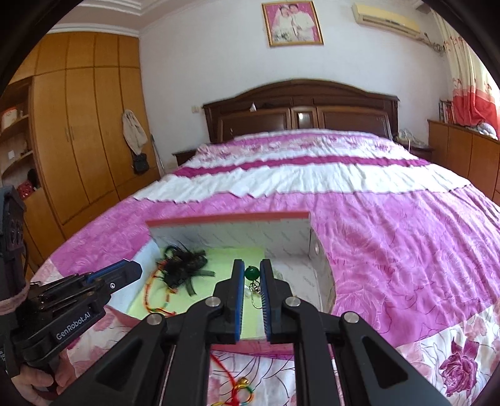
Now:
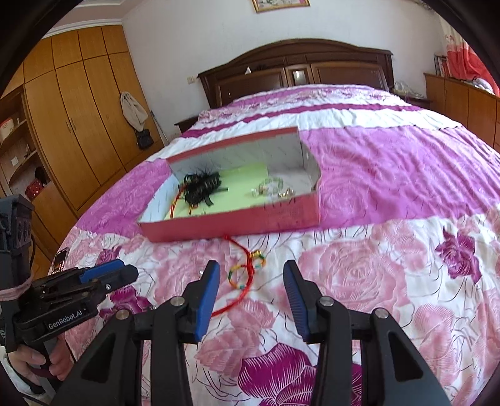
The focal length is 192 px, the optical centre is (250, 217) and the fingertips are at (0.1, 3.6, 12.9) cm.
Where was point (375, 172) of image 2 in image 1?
[392, 272]
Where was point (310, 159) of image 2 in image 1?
[320, 254]
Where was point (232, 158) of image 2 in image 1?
[224, 236]
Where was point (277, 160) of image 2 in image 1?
[277, 245]
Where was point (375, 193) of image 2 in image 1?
[391, 307]
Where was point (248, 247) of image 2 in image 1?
[233, 371]
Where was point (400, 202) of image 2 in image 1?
[416, 318]
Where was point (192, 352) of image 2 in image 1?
out of view
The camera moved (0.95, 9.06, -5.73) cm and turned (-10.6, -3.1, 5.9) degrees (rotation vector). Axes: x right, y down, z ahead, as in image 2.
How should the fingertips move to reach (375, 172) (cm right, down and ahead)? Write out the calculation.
Same point in image 1: (392, 272)
Lens distortion: too large to triangulate
Depth ≈ 26.0 cm
Right of the camera ≈ 20.5 cm
Down from the camera ≈ -7.2 cm
Offset = (right, down, depth) - fingertips = (20.5, -7.2, 26.0) - (0.1, 3.6, 12.9) = (20.4, -10.8, 13.1) cm
Between the fingers? no
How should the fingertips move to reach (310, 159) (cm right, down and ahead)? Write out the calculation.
Same point in image 1: (320, 254)
Lens distortion: too large to triangulate
Depth ≈ 28.6 cm
Right of the camera ≈ 9.5 cm
Down from the camera ≈ -9.2 cm
Offset = (right, down, depth) - fingertips = (9.5, -9.2, 28.6) - (0.1, 3.6, 12.9) = (9.4, -12.8, 15.7) cm
Between the fingers? no
